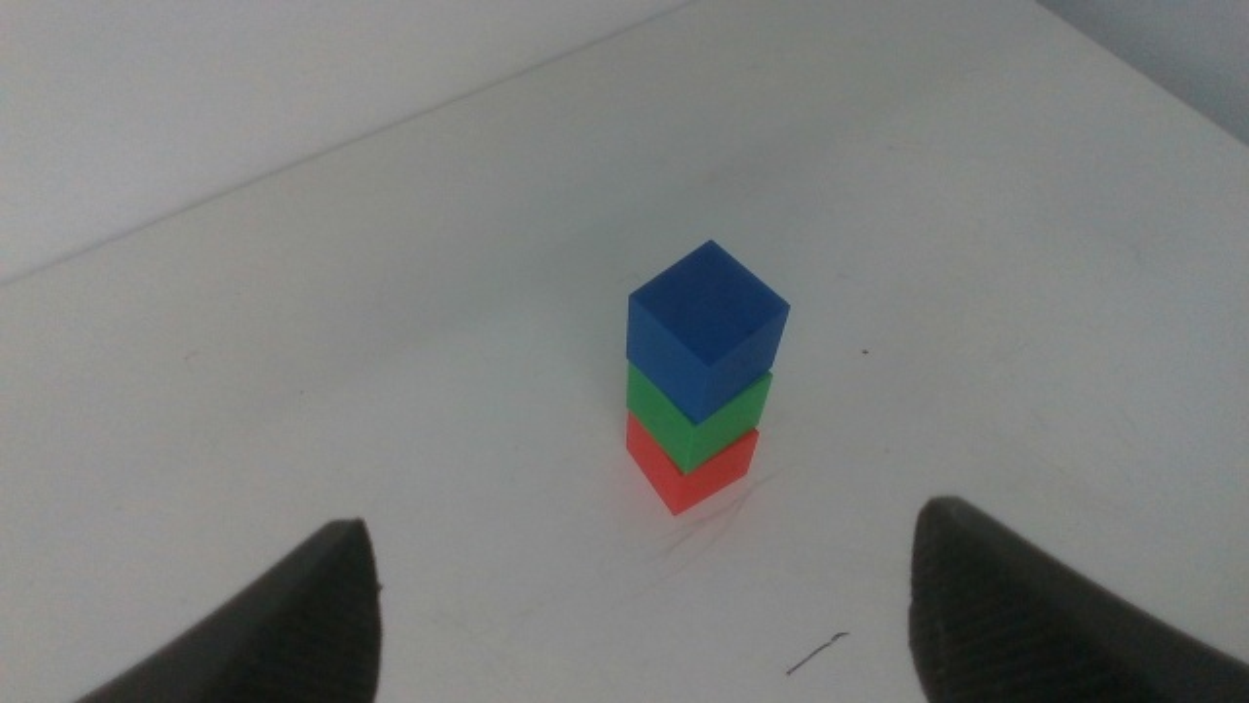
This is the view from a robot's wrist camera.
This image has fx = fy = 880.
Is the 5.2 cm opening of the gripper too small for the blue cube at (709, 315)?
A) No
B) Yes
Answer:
B) Yes
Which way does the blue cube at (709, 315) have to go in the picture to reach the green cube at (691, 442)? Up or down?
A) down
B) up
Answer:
A) down
